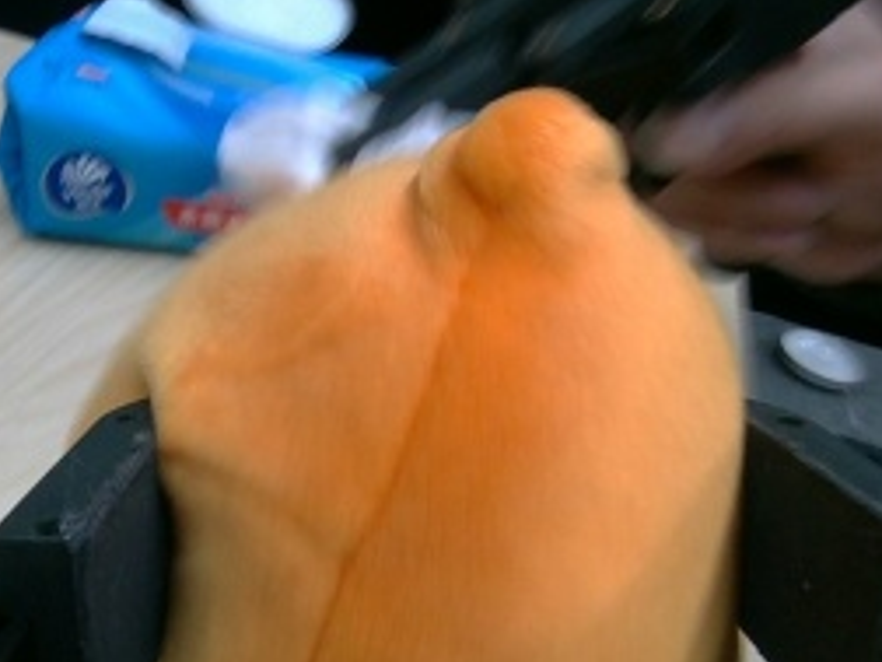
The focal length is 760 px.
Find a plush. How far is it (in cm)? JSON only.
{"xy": [442, 478], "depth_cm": 7.4}
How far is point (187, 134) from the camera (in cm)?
30.7
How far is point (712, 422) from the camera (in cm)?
8.1
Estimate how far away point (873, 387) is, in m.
1.516
